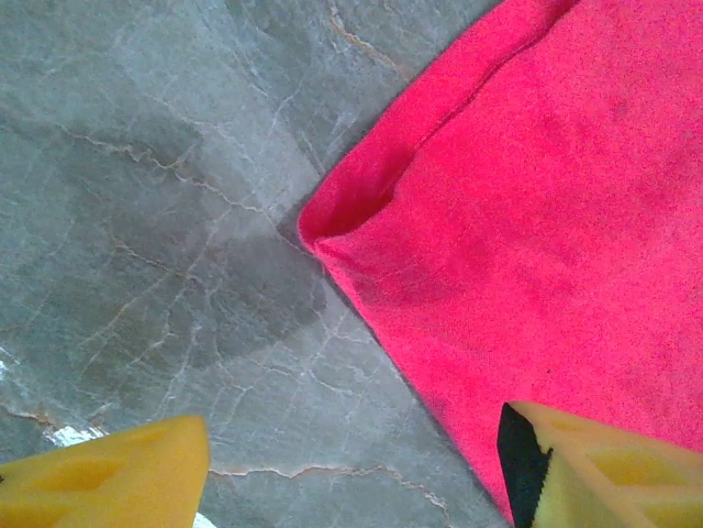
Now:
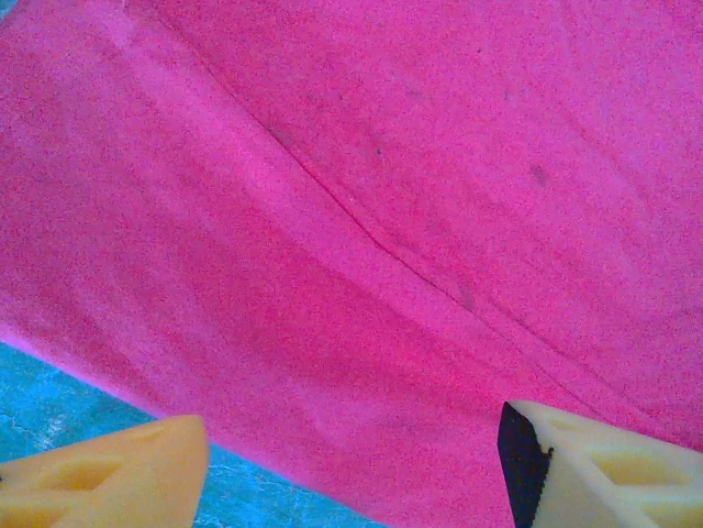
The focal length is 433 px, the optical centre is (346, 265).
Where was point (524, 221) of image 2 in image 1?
out of view
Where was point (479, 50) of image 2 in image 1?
out of view
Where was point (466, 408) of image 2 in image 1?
[660, 407]
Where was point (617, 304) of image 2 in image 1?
out of view
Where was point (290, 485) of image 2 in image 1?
hidden
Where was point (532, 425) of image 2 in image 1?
on the gripper
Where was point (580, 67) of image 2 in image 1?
out of view
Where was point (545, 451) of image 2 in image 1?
on the gripper
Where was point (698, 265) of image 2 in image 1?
out of view
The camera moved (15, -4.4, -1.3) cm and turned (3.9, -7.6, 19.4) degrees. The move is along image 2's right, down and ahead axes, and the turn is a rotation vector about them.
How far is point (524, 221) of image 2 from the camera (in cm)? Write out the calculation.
Match in image 1: out of view, so can't triangulate
Estimated depth: about 21.7 cm
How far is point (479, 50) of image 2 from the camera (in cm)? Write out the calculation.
Match in image 1: out of view, so can't triangulate
Estimated depth: about 20.7 cm
